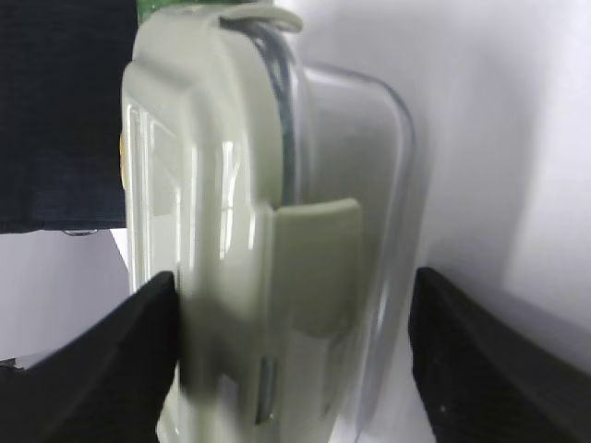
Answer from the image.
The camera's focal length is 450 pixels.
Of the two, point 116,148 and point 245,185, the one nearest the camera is point 245,185.
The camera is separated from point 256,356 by 90 mm.
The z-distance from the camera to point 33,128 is 261 mm.
